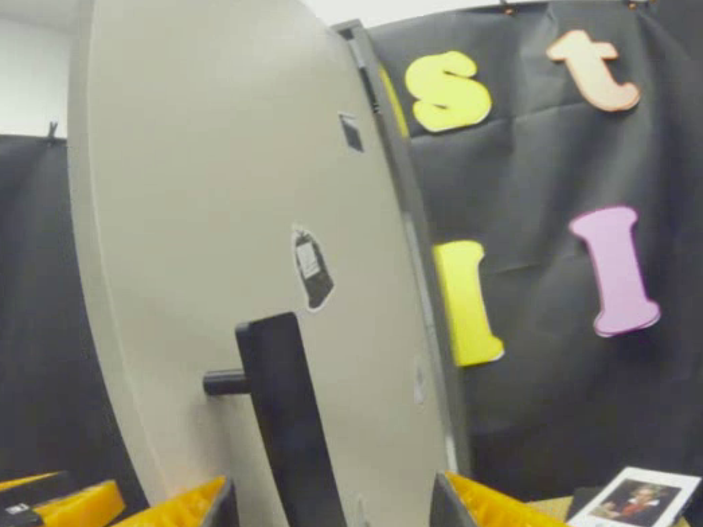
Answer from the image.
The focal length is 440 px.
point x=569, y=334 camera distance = 78.4 centimeters.
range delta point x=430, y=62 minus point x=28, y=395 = 38.9 centimeters.
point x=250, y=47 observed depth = 26.5 centimeters.
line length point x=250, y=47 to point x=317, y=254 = 17.6 centimeters.
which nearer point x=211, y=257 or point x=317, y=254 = Point x=211, y=257.
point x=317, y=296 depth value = 25.3 centimeters.
